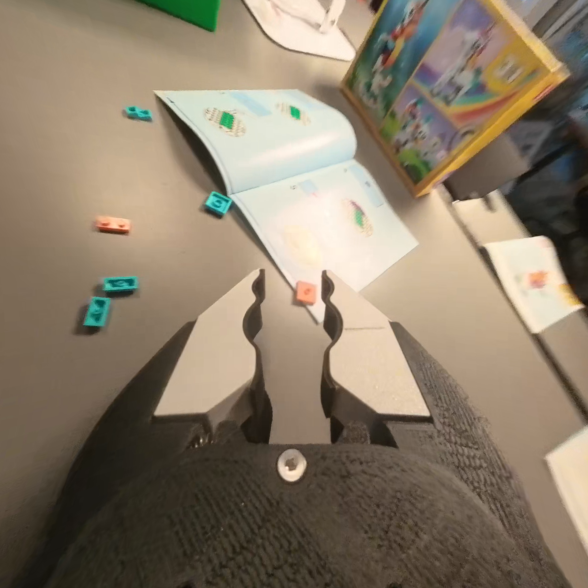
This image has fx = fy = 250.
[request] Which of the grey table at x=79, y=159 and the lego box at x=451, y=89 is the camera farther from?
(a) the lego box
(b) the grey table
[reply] a
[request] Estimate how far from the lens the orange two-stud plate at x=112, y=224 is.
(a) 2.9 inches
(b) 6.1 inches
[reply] b
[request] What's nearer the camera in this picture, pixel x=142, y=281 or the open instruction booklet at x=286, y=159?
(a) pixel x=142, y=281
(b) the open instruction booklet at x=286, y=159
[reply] a
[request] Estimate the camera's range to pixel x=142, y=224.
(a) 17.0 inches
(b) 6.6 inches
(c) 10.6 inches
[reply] b
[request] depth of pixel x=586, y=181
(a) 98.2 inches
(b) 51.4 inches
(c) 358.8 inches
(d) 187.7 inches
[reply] a
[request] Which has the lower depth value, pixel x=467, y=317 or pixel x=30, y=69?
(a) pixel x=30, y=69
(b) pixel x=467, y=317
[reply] a
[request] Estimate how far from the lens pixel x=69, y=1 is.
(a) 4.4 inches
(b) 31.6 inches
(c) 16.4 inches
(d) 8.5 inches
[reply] d
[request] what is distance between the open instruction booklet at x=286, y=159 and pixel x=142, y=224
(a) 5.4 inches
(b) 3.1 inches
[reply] a
